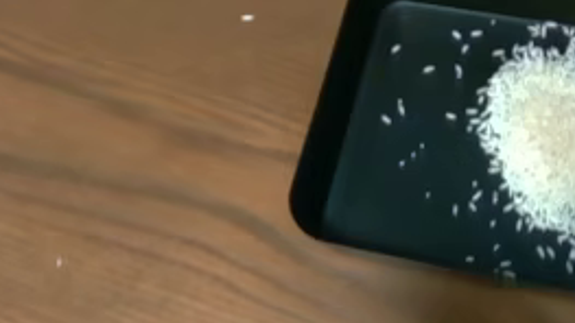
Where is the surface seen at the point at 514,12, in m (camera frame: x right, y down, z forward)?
(0.141, -0.093, 0.430)

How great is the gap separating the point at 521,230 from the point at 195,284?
187mm

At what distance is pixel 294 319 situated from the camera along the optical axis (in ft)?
1.28

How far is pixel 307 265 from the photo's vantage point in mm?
402

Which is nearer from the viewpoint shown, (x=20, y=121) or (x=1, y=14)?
(x=20, y=121)

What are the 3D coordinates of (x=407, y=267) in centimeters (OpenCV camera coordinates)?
(6.7, 5.9, 38.7)

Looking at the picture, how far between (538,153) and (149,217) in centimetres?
23.2

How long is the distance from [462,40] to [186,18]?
0.18 metres

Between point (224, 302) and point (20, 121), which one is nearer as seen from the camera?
point (224, 302)

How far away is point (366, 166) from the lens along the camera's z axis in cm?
41.5

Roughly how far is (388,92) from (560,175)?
114mm

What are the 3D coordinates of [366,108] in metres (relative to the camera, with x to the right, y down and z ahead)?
(0.049, -0.032, 0.430)

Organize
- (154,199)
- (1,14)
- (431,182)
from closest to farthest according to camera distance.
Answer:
(431,182) → (154,199) → (1,14)

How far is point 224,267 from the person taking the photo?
1.355ft

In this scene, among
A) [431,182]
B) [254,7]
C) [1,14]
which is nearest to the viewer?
[431,182]

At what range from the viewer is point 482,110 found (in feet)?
1.35

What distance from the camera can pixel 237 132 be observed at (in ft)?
1.47

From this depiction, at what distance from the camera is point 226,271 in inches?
16.20

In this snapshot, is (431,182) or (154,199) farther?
(154,199)

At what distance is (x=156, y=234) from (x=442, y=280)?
17.0cm

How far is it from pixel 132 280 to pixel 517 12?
281mm

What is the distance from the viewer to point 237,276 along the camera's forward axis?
0.41 m

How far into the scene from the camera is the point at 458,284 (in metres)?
0.38
